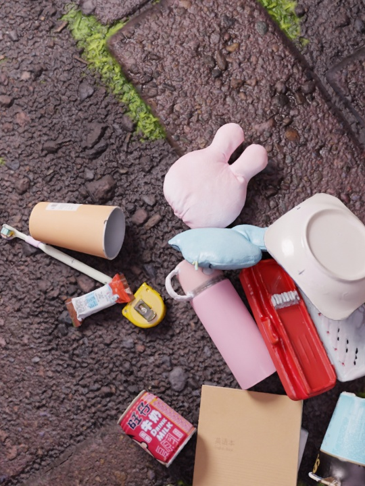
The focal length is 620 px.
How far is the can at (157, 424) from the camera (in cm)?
86.8
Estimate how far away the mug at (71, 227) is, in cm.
90.7
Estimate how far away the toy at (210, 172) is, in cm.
90.3
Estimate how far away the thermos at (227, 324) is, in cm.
86.9
